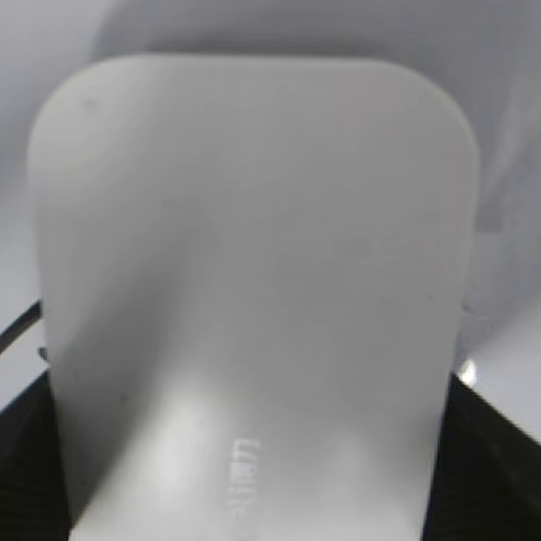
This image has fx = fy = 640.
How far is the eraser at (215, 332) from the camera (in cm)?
9.4
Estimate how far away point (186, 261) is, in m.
0.089
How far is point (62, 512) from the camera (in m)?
0.104
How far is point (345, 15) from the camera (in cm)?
11.9
